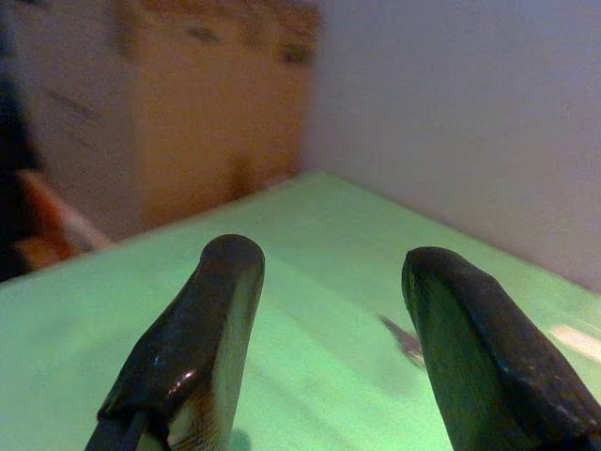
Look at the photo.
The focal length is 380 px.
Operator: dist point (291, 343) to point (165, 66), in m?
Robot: 0.325 m
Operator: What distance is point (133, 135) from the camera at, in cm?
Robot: 42.7 cm
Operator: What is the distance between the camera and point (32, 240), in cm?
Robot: 75.2 cm
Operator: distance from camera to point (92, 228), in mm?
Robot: 584 mm
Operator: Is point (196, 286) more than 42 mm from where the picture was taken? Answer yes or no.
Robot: yes
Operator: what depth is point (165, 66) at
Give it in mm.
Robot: 412 mm
